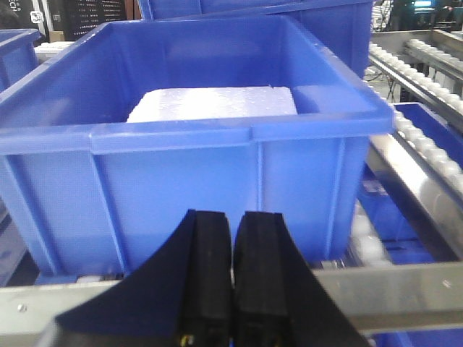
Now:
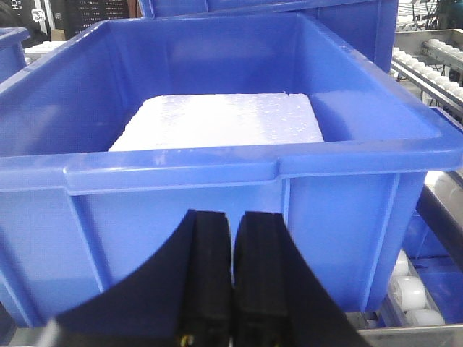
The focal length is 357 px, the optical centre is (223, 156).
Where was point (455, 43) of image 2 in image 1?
[434, 42]
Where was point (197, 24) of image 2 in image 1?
[191, 25]
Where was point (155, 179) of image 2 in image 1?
[159, 142]
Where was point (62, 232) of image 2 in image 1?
[84, 189]
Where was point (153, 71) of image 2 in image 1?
[151, 68]
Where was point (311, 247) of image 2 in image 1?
[282, 202]
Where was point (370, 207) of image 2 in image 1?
[326, 168]
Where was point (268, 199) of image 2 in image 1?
[246, 161]
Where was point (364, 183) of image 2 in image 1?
[320, 148]
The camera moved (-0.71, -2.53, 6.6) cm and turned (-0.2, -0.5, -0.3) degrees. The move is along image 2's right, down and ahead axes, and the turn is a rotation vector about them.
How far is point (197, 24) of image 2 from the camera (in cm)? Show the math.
Match in image 1: (191, 25)
Lens distortion: small
Without the rotation = (191, 25) rotated by (0.2, 0.5, 0.3) degrees = (195, 24)
Parallax in x = 195 - 197 = -2 px, too small to triangulate
Depth by eye ≈ 60.9 cm
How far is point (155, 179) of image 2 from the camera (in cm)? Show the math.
Match in image 1: (159, 142)
Lens distortion: small
Without the rotation = (159, 142) rotated by (0.2, 0.5, 0.3) degrees = (162, 140)
Parallax in y = 140 - 179 = -39 px
Pixels from centre = 140 - 156 = -16 px
Depth = (focal length · move down - pixels from centre · move ahead) / parallax = (357 · (-2.53) - (-16) · 6.6) / (-39) = (-903.21 - (-105.6)) / (-39) = -797.61 / (-39) = 20.5 cm
